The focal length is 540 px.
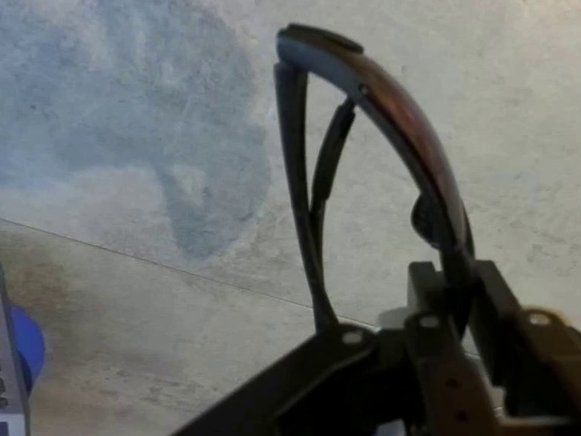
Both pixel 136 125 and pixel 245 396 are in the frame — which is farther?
pixel 136 125

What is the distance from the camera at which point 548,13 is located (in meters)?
0.254

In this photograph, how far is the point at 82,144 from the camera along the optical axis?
0.281 meters

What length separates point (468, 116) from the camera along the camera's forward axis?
27.8 centimetres

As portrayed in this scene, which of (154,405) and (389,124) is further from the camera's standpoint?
(154,405)

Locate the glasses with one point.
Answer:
[409,120]

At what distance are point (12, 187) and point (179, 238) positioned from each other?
8.4 cm

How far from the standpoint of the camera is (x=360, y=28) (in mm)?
257

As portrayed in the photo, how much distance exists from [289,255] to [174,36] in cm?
13.1

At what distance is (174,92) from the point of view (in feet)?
0.884

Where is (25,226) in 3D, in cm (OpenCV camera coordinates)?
(-13.6, 0.5, 30.2)

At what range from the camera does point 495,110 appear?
277mm

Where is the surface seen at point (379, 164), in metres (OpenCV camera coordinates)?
(0.048, -0.029, 0.290)

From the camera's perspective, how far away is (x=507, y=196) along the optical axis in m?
0.302

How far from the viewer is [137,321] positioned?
0.337m

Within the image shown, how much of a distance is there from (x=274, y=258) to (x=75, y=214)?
0.107 meters

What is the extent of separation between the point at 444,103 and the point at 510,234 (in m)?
0.096

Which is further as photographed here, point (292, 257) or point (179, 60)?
point (292, 257)
